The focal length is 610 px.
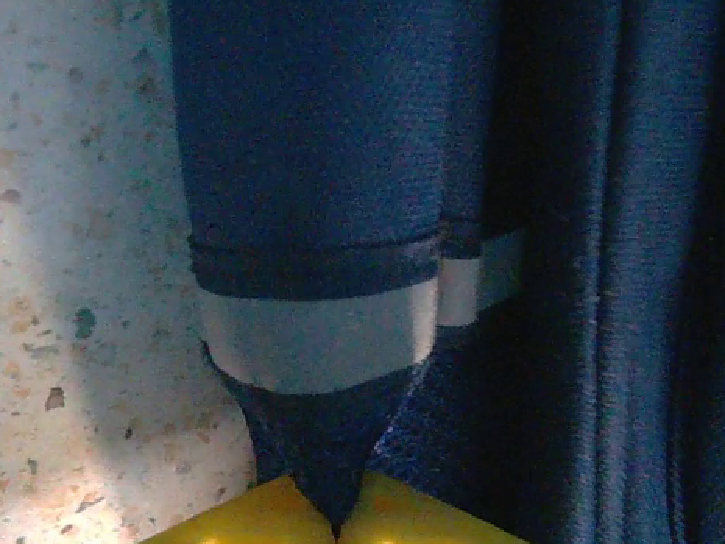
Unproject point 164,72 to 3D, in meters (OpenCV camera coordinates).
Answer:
(-0.029, -0.029, 0.088)

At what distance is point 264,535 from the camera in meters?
0.070

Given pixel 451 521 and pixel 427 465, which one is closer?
pixel 451 521

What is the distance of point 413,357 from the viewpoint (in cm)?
7.2

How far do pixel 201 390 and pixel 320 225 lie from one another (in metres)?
0.051

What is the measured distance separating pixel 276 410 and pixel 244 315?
0.012 m

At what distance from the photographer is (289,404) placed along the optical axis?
0.228ft

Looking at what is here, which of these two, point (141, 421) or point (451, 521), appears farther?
point (141, 421)

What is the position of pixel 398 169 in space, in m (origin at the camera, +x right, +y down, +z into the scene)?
(0.004, -0.011, 0.065)

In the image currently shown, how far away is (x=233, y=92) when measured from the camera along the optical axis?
62 millimetres

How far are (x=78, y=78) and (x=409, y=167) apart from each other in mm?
49

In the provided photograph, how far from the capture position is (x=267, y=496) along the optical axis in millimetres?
79

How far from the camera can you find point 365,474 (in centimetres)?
8.6

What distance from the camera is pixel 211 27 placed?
6.1cm

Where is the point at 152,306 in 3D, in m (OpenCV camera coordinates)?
(-0.033, 0.005, 0.093)

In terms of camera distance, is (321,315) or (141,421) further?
(141,421)

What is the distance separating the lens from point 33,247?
81mm

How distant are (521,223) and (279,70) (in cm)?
4.9

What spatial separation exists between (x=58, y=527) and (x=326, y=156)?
2.85 inches

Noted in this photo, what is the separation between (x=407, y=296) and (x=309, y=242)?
13 mm

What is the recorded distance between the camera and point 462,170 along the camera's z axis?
8.2cm
